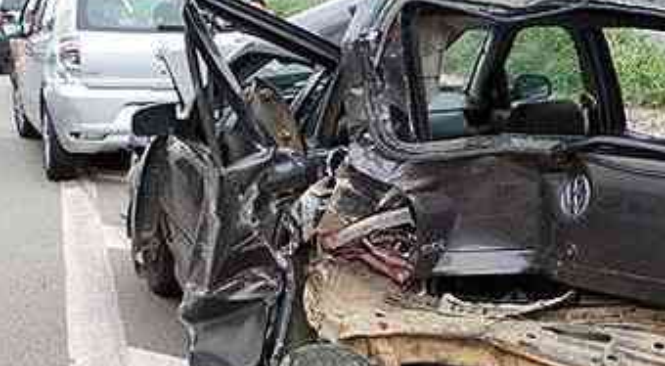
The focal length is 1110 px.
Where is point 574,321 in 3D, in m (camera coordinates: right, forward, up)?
(0.72, 3.26, -0.41)

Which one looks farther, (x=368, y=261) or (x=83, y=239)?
(x=83, y=239)

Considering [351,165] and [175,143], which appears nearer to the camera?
[351,165]

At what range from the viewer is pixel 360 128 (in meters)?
3.63

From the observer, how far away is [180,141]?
507 cm

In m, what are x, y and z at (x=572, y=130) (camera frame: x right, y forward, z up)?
(0.88, 4.06, 0.19)

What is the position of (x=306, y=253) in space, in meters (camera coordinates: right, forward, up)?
(-0.09, 3.68, -0.23)

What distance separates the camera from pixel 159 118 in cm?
536

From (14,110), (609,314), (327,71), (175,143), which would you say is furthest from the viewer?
(14,110)

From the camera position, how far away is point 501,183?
332cm

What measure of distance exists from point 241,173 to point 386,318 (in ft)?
3.18

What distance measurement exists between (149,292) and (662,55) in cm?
344

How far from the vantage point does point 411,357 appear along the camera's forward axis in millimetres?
3270

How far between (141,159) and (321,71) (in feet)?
5.96

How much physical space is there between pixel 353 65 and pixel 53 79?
18.4ft

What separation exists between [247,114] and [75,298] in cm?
212

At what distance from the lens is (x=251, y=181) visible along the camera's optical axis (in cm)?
397

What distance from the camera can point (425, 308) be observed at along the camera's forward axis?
10.9 ft

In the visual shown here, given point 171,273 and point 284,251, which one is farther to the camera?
point 171,273

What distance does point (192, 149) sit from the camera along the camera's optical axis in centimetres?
484

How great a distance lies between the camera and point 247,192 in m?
3.98

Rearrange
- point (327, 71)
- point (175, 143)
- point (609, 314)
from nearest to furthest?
point (609, 314) → point (327, 71) → point (175, 143)

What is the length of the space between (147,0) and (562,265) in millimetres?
6562
